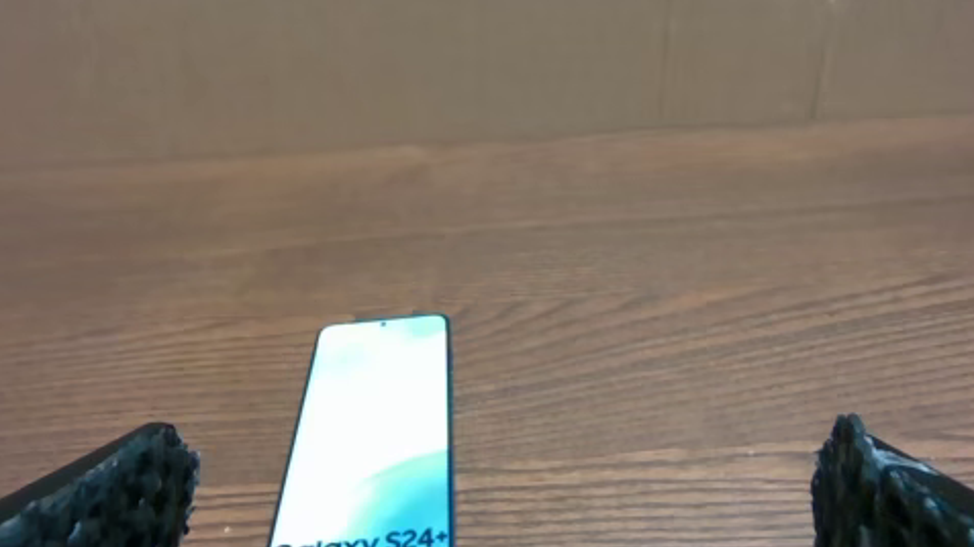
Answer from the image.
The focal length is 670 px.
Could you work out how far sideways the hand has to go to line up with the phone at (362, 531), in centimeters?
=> For the phone at (362, 531): 6.0cm left.
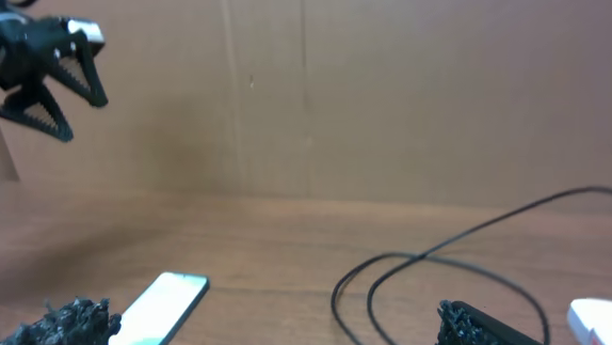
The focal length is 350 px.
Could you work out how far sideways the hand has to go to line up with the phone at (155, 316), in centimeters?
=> For the phone at (155, 316): 13.9cm left.
